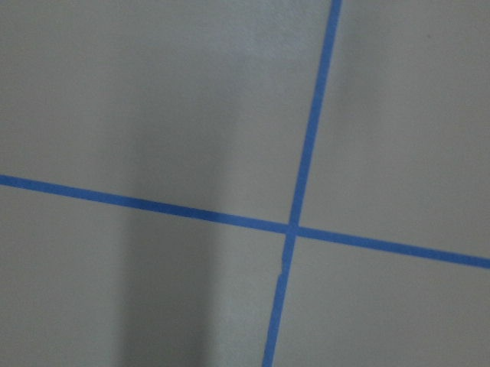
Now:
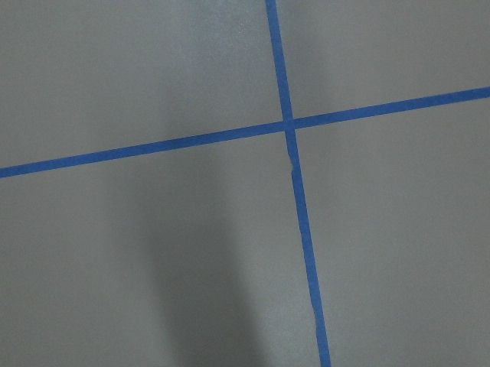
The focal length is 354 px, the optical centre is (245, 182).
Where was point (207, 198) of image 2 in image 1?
[189, 272]
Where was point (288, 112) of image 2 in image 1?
[295, 217]
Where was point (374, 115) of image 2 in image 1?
[375, 249]
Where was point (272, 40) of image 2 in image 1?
[304, 144]
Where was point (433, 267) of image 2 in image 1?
out of view
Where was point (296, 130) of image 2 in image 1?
[297, 237]
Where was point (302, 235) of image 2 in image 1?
[269, 337]
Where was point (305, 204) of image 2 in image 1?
[281, 310]
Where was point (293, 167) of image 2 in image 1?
[282, 271]
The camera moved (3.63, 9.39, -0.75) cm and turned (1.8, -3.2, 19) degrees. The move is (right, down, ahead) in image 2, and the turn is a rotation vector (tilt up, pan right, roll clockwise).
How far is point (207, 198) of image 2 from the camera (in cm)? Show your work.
Same point in image 1: (189, 272)
Lens distortion: small
Without the rotation = (189, 272) rotated by (-1.8, 3.2, -19) degrees = (243, 293)
Shift in y = 293 - 198 = 95 px
Pixels from centre = 293 - 182 = 111 px
Depth = (focal length × move down - pixels from centre × move ahead) / shift = (354 × 9.39 - 111 × (-0.75)) / 95 = (3324.06 - (-83.25)) / 95 = 3407.31 / 95 = 35.9 cm
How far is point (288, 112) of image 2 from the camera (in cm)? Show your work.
Same point in image 1: (295, 217)
Lens distortion: small
Without the rotation = (295, 217) rotated by (-1.8, 3.2, -19) degrees = (326, 207)
Shift in y = 207 - 112 = 95 px
Pixels from centre = 207 - 182 = 25 px
Depth = (focal length × move down - pixels from centre × move ahead) / shift = (354 × 9.39 - 25 × (-0.75)) / 95 = (3324.06 - (-18.75)) / 95 = 3342.81 / 95 = 35.2 cm
